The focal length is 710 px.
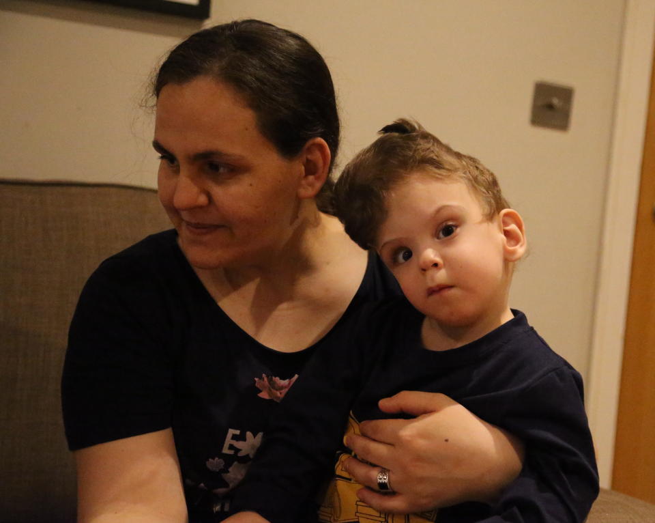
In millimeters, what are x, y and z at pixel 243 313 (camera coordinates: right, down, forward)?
(-134, 83, 1138)

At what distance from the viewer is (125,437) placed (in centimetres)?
102

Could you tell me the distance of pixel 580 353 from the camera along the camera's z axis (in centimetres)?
219

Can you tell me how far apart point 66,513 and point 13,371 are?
27 cm

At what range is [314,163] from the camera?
3.61 feet

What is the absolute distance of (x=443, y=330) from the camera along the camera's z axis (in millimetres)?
1019

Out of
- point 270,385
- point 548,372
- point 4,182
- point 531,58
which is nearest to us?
point 548,372

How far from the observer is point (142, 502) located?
3.30 feet

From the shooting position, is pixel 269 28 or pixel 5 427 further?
pixel 5 427

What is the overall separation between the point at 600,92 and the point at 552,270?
543mm

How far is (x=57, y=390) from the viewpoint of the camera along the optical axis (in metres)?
1.29

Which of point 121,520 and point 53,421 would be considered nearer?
point 121,520

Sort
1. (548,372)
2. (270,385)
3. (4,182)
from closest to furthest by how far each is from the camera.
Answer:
(548,372) < (270,385) < (4,182)

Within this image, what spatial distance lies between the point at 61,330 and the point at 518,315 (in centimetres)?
82

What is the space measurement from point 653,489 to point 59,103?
2056mm

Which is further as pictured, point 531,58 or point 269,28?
point 531,58

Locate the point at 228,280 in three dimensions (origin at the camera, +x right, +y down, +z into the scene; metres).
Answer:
(-0.16, 0.03, 1.15)

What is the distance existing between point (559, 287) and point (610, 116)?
53 cm

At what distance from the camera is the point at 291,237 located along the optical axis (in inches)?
46.8

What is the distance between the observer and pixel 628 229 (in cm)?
216

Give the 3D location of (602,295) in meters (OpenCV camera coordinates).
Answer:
(0.84, 0.10, 2.17)

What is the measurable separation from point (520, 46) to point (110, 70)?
113 centimetres

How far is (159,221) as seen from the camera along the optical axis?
1.44 metres
